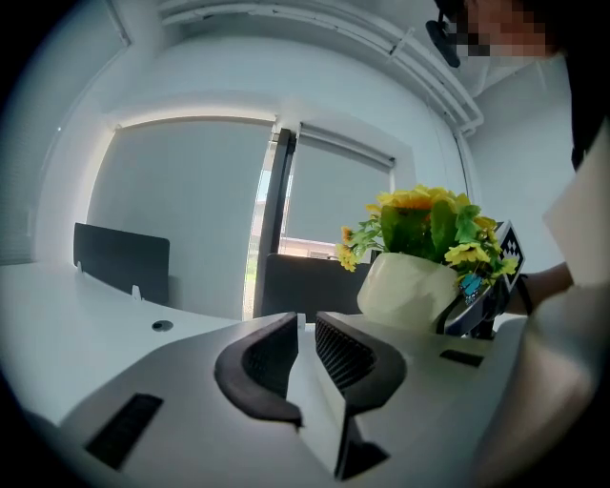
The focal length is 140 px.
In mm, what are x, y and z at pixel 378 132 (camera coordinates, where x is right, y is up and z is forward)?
(432, 656, 658)

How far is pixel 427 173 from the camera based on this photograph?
0.74m

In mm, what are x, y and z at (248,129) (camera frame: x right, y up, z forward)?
(-294, 602, 604)

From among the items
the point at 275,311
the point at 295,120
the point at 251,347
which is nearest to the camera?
the point at 251,347

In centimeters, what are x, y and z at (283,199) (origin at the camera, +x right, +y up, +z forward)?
(-11.5, 24.4, 75.9)

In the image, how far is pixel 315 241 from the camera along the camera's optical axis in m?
0.74

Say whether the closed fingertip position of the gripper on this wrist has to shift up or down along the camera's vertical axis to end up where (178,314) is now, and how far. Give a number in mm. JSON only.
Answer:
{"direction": "down", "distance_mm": 184}

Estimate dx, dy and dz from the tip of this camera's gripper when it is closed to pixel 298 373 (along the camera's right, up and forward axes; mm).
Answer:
(-21, -238, 150)

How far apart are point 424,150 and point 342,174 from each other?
2.316 ft

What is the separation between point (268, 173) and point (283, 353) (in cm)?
81.1

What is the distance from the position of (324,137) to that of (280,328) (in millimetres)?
957

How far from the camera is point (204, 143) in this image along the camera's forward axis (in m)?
0.55

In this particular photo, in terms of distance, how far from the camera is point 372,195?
0.83 m

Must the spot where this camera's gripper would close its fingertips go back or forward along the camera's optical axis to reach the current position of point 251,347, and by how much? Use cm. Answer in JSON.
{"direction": "back", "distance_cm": 5.0}

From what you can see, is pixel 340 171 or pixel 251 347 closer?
pixel 251 347

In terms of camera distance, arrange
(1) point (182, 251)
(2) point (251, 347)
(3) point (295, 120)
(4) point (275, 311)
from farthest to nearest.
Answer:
(3) point (295, 120) → (1) point (182, 251) → (4) point (275, 311) → (2) point (251, 347)

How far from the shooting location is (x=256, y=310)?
2.313ft

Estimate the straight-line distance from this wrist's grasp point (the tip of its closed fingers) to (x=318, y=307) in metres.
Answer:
0.40

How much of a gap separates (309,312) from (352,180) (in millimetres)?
748

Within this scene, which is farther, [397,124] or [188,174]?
[397,124]

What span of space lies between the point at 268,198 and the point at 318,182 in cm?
28.6

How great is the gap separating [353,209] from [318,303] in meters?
0.57

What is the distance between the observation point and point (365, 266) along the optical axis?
50.0 centimetres

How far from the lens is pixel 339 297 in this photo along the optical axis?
1.589 feet

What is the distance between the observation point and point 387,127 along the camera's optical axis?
65.8cm

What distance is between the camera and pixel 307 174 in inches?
28.71

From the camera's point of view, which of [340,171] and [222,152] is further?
[340,171]
